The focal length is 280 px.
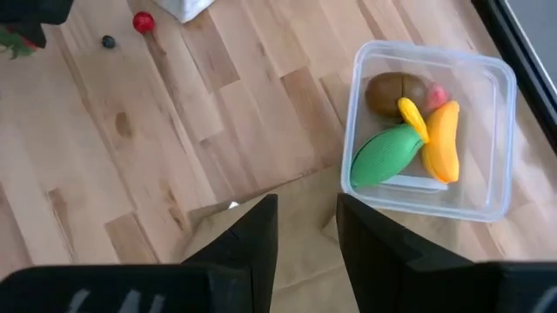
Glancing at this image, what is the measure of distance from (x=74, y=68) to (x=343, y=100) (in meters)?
0.337

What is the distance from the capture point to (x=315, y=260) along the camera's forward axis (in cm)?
33.5

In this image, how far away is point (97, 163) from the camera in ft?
1.113

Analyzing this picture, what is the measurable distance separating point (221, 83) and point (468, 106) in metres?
0.316

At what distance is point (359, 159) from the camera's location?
12.24 inches

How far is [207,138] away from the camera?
34.7 cm

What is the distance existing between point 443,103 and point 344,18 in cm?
16.5

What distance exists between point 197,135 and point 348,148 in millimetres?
183

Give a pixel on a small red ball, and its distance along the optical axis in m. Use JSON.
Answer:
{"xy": [143, 21], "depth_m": 0.339}

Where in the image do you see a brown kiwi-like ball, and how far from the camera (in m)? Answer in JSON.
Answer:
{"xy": [393, 92], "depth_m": 0.306}

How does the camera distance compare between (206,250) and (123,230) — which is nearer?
(206,250)

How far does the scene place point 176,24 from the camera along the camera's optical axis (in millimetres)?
358

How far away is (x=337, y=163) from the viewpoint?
1.145 feet

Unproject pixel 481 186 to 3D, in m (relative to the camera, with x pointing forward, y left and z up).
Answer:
(0.352, -0.248, -0.037)

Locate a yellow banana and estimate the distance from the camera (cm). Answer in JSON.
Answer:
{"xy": [442, 143], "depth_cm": 31.3}

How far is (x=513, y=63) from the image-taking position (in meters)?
0.366

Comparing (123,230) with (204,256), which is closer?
(204,256)

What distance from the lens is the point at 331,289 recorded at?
33.4 cm

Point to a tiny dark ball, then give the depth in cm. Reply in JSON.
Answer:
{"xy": [108, 41], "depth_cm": 34.6}

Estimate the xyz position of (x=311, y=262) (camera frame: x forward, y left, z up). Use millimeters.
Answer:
(334, -32, -125)

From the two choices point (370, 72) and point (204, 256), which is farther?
point (370, 72)
